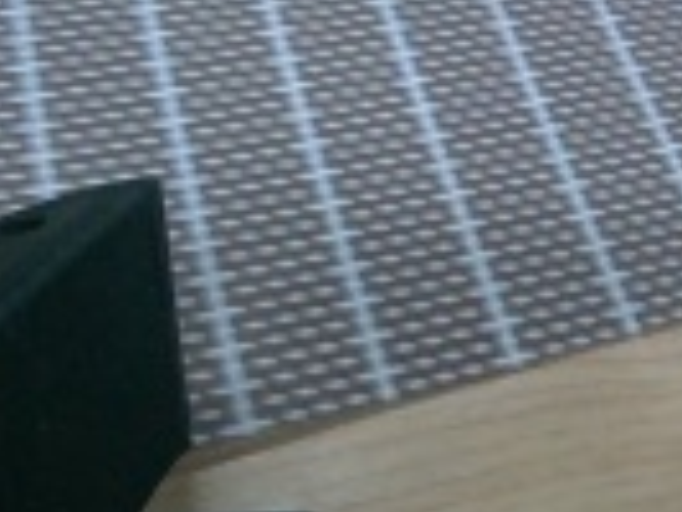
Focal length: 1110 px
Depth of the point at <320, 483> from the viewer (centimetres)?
The depth is 10.5 cm.
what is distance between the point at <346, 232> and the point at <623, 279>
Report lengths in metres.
Best guess: 0.029 m.
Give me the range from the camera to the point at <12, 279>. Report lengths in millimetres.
Around 75 mm.
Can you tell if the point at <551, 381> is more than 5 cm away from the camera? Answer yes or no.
Yes.
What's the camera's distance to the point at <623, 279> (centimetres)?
About 11.5 cm from the camera.
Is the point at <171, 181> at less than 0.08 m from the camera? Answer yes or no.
No.
